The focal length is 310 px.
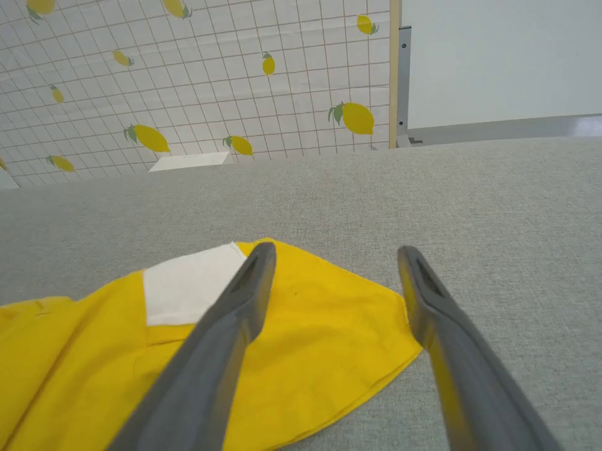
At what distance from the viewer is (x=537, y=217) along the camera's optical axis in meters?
0.217

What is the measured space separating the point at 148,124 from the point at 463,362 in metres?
0.979

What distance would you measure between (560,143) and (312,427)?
0.375m

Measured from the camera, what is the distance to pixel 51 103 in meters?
0.866

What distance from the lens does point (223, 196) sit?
1.011ft

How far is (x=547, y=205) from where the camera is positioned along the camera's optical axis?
0.227 m

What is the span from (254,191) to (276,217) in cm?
5.4

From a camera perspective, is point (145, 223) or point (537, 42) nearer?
point (145, 223)

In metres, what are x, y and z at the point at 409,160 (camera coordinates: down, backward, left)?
(-0.067, -0.314, -0.113)

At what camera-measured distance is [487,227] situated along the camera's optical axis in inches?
8.48

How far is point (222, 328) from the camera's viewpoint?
74 mm

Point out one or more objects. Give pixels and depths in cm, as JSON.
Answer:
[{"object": "plain white wall", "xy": [552, 57], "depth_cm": 78.4}, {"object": "wooden strip", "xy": [394, 68], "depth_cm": 69.8}]

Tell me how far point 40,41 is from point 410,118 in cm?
99.5

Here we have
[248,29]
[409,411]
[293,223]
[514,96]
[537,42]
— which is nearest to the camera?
[409,411]

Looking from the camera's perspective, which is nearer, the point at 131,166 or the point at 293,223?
the point at 293,223

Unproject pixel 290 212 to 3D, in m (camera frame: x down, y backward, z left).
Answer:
(-0.011, -0.267, 0.009)

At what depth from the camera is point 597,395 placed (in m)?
0.129

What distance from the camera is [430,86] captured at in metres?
0.880
